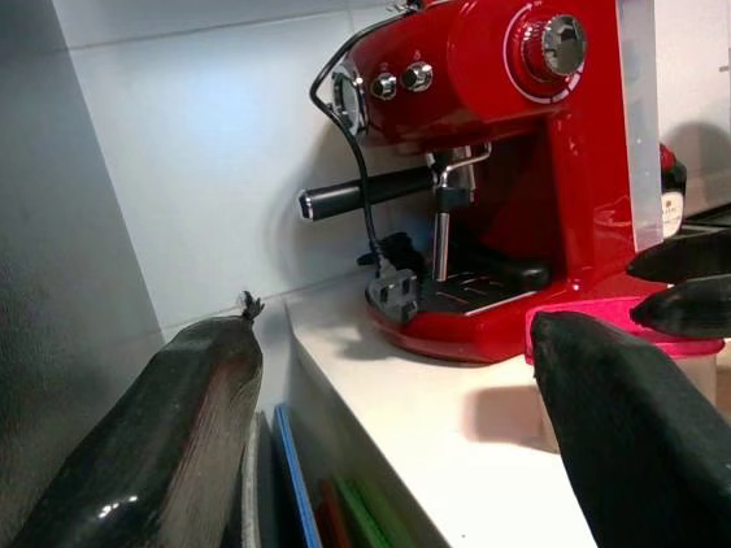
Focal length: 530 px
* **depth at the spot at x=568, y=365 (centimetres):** 9
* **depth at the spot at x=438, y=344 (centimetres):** 45
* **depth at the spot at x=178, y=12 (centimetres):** 54
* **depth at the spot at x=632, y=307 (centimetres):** 29
